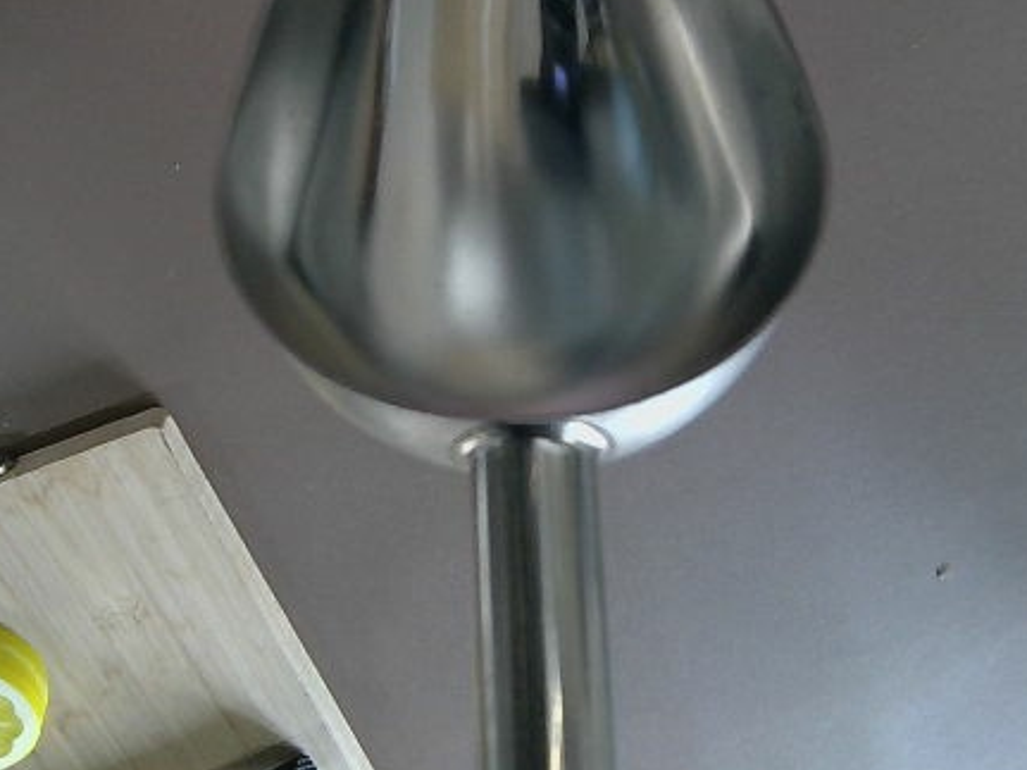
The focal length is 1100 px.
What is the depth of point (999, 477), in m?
0.465
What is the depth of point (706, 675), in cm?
49.9
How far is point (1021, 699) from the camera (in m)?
0.527
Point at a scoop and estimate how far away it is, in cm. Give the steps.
Location: (523, 187)
Endpoints: (238, 279), (704, 406)
Span in pixels = √((704 - 238)² + (406 - 279)²) = 483 px
Real span ≈ 6.5 cm
Depth = focal length × real span / span in pixels = 1100 × 6.5 / 483 = 14.8 cm
